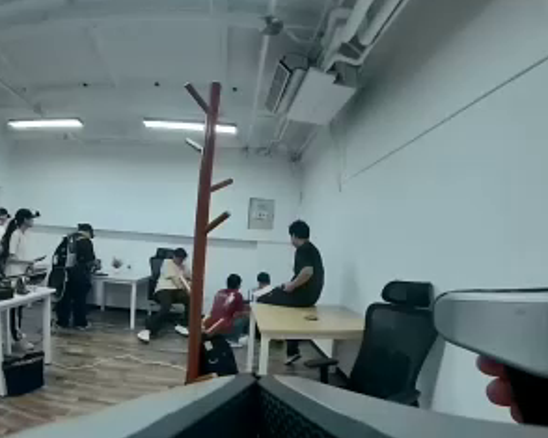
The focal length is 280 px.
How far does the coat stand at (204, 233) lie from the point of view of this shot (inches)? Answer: about 27.1 inches
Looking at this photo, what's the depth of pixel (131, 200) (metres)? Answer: about 4.664 metres
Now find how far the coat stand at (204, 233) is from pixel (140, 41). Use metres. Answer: about 3.181 metres
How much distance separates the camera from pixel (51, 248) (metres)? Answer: about 4.256 metres
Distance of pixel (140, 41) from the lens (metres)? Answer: about 2.729 metres
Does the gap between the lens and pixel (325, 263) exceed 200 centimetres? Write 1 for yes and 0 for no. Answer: 1
